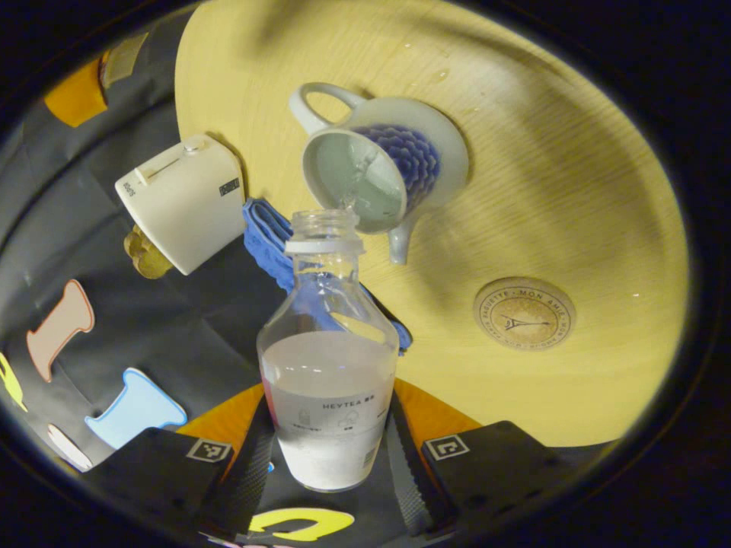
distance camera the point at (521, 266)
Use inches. about 6.5 inches
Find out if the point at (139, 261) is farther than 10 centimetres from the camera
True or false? true
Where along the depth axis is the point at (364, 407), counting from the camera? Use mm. about 81 millimetres
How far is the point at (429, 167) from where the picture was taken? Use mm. about 102 millimetres
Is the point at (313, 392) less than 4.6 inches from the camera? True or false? true
